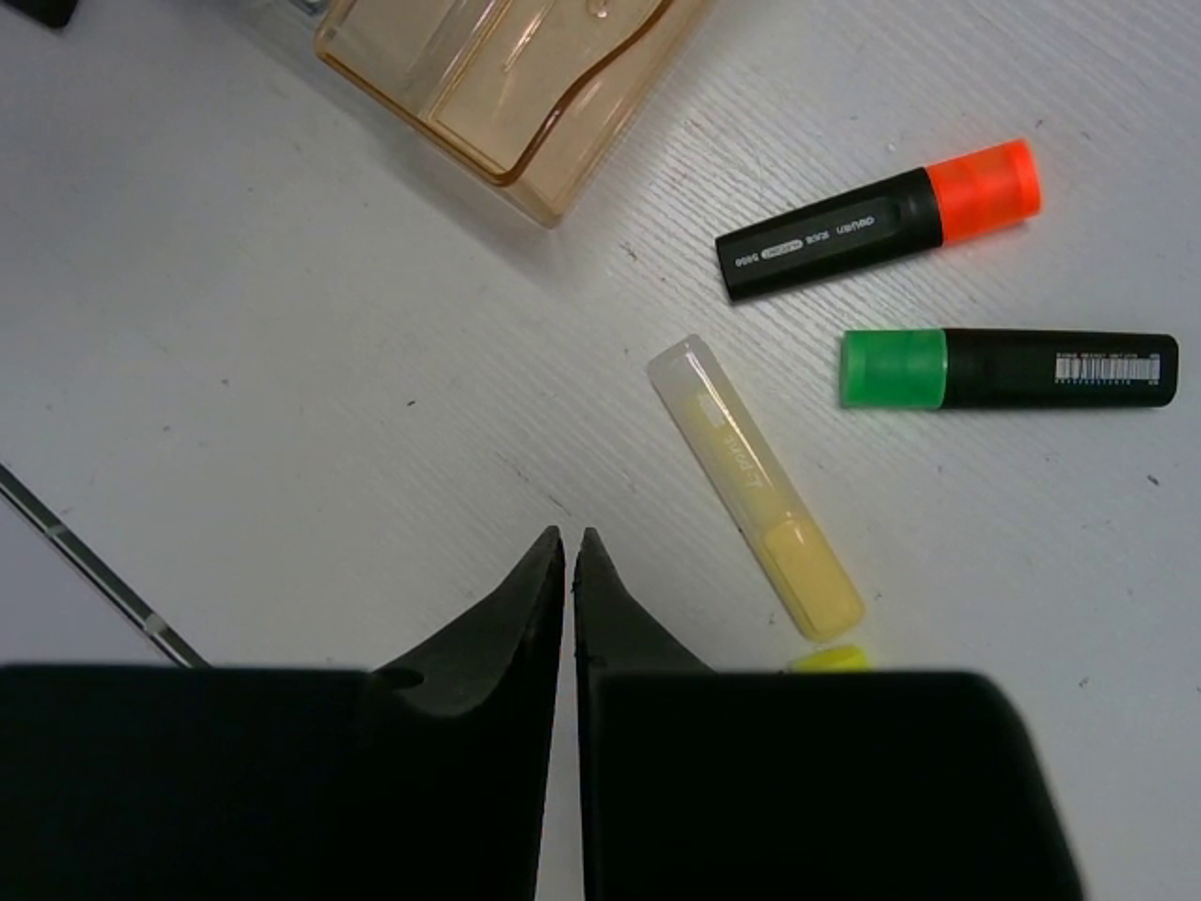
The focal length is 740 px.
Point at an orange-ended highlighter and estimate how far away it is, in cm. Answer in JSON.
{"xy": [982, 192], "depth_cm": 23.8}
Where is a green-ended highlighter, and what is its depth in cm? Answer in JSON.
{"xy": [927, 366], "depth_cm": 24.2}
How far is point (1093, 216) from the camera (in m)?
0.246
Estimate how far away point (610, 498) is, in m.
0.280
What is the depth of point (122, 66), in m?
0.307
